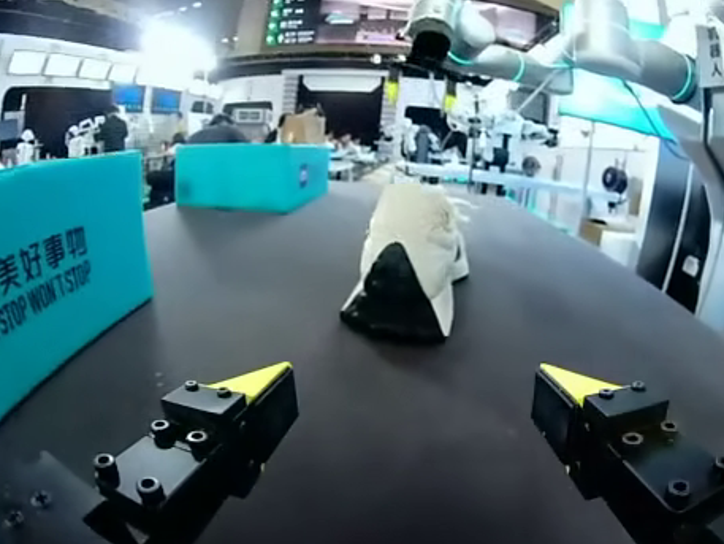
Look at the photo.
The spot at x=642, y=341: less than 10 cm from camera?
no
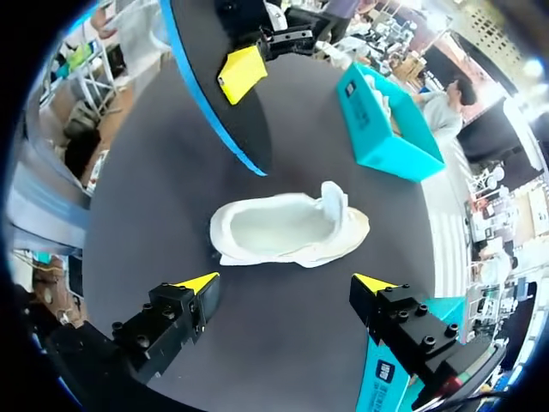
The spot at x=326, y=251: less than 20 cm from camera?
no
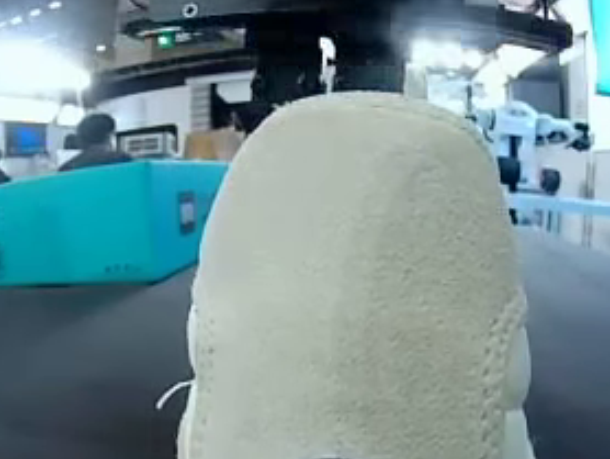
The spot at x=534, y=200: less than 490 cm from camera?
yes
